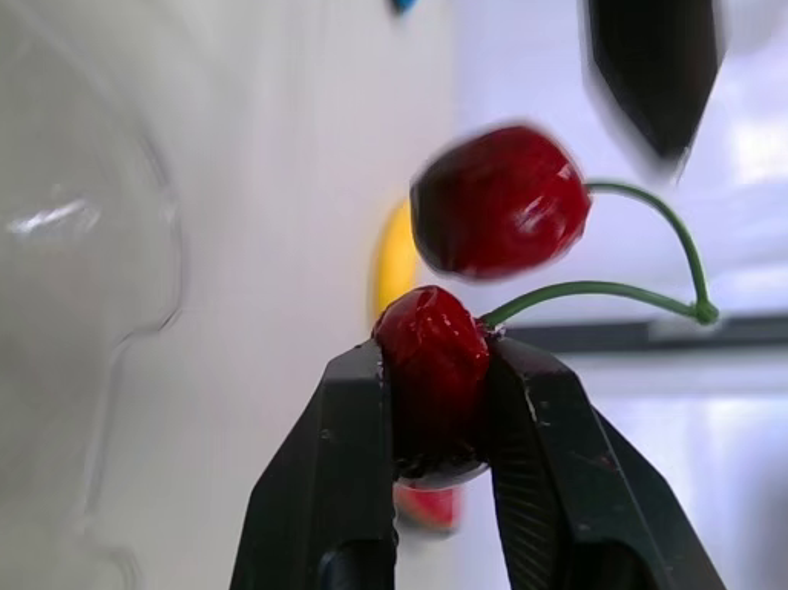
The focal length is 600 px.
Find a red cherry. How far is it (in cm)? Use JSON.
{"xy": [503, 203], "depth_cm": 9.5}
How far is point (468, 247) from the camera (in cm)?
9.6
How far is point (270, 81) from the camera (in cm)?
35.3
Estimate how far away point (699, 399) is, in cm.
77.0
